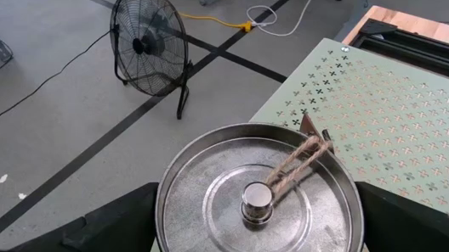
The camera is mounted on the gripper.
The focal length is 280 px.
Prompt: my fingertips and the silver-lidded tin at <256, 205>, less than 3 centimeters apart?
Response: Yes

